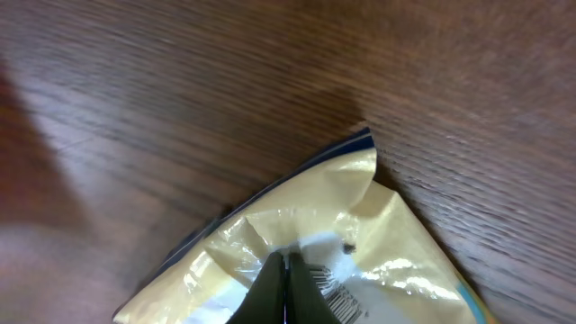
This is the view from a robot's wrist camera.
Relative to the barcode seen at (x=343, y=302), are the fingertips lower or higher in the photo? The fingertips are higher in the photo.
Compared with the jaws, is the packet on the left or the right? Right, no doubt.
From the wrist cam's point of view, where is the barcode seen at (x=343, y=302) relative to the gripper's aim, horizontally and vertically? Just 2 centimeters to the right and 2 centimeters down.
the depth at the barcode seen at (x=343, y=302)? Somewhere near 10 centimeters.
